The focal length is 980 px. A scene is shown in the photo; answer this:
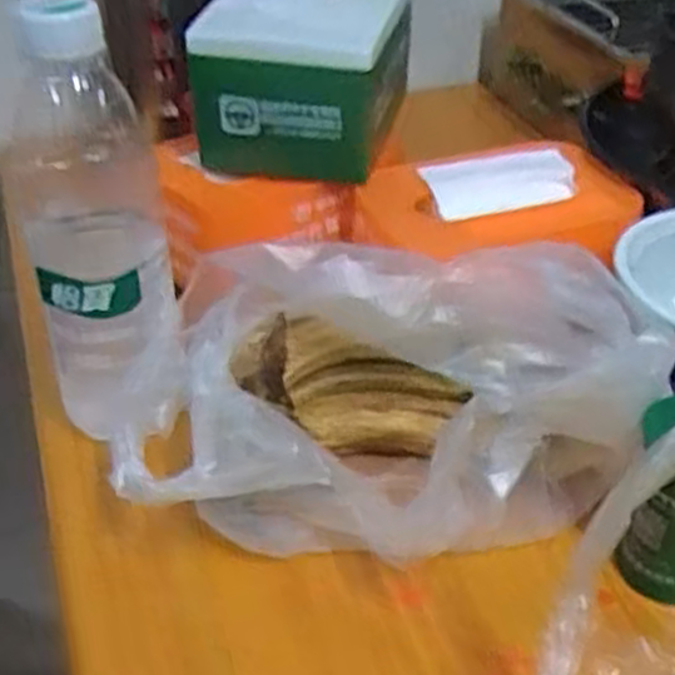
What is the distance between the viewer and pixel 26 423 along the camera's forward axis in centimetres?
97.5

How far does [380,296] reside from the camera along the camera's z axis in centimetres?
45.1

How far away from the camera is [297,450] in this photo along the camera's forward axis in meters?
0.411

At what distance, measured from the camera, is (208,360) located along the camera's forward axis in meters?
0.450

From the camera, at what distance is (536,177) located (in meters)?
0.586

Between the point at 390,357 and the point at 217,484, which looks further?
the point at 390,357

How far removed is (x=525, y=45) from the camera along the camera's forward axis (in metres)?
0.798

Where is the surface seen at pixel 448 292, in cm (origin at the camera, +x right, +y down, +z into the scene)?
(5.3, -2.1, 46.1)

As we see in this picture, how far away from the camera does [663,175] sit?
23.49 inches

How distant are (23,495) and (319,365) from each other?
0.614m

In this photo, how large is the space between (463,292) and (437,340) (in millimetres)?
28

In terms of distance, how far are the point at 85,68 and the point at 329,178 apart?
0.195 meters

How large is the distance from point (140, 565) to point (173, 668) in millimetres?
55

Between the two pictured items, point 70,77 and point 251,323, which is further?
point 251,323

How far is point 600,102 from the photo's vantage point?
0.645 metres

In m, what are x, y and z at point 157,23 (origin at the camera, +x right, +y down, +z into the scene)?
(-0.125, -0.218, 0.691)

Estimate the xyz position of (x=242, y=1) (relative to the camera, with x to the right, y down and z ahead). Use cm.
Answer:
(-5.5, -19.5, 57.6)

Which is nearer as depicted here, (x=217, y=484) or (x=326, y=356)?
(x=217, y=484)

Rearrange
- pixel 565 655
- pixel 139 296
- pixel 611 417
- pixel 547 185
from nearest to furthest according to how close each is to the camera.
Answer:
pixel 565 655
pixel 611 417
pixel 139 296
pixel 547 185

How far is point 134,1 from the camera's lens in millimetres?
686

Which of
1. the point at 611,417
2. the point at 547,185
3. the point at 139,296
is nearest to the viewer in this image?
the point at 611,417

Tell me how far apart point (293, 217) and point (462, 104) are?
1.211 ft

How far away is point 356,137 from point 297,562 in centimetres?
24.6
